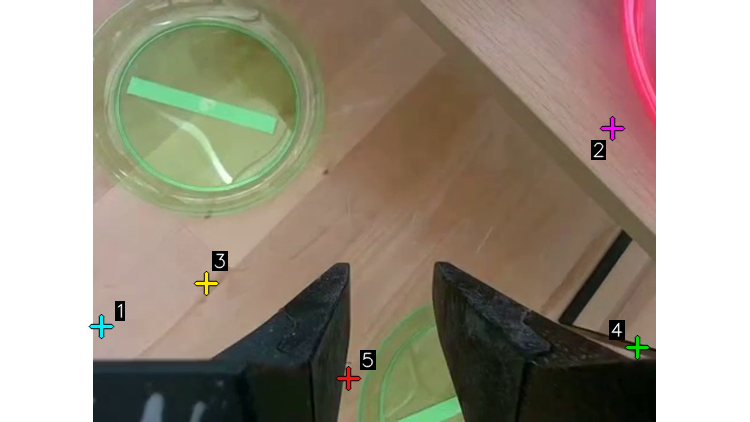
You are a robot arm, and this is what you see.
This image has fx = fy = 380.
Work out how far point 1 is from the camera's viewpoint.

23.4 cm.

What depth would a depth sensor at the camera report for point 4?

29.2 cm.

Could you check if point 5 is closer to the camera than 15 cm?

No.

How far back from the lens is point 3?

24.9 cm.

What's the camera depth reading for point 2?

14.7 cm.

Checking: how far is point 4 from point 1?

38.0 cm.

